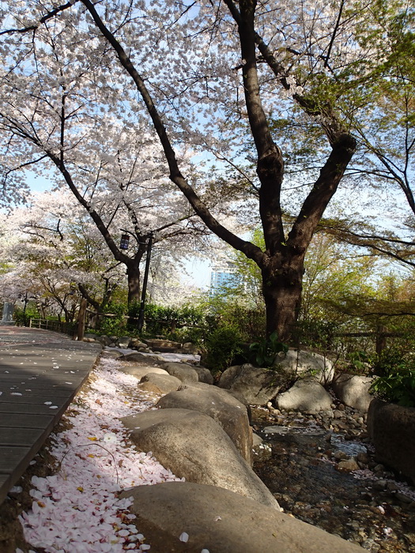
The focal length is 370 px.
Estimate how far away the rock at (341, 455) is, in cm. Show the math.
Opposite edges: (333, 456), (350, 456)
Actual span ≈ 19.5 cm
Span in pixels = 350 − 333 = 17 px
Depth = focal length × actual span / span in pixels = 370 × 19.5 / 17 = 424.4 cm
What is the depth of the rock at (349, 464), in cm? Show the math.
Opposite edges: (336, 468), (358, 464)
Actual span ≈ 24.2 cm
Span in pixels = √((358 − 336)² + (468 − 464)²) = 22 px
Depth = focal length × actual span / span in pixels = 370 × 24.2 / 22 = 407.0 cm
